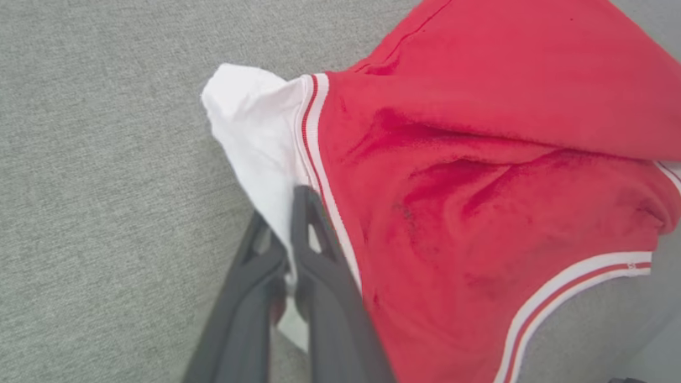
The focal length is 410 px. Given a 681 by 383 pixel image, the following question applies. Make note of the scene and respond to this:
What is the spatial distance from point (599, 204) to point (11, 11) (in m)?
0.365

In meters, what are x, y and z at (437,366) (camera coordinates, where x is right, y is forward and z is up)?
(0.045, 0.198, -0.082)

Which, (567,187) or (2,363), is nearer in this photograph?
(2,363)

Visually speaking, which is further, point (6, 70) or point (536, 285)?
point (536, 285)

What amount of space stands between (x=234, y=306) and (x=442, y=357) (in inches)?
6.26

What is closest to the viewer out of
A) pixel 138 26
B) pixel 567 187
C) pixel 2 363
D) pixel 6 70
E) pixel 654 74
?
pixel 2 363

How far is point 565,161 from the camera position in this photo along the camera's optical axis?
0.897ft

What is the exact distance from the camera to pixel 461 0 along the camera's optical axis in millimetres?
316

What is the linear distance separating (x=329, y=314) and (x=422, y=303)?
5.82 inches

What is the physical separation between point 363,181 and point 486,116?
0.293ft

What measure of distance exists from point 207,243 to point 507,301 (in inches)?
6.28

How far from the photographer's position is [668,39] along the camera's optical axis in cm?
41.1

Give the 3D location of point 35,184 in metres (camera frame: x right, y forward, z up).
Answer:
(-0.139, 0.174, 0.003)

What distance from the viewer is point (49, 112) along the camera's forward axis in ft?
0.619

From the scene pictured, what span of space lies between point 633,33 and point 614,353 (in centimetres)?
26.5

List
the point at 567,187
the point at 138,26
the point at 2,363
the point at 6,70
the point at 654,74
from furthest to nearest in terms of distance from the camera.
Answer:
the point at 654,74, the point at 567,187, the point at 138,26, the point at 6,70, the point at 2,363

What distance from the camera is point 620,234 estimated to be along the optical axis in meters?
0.267

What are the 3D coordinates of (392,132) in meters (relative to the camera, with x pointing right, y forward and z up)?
(0.030, 0.241, 0.035)

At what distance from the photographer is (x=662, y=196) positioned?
0.283m

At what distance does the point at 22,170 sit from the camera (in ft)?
0.572

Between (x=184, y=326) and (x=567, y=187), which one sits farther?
(x=567, y=187)

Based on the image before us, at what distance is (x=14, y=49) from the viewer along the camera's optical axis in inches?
7.76

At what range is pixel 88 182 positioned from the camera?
18.1cm
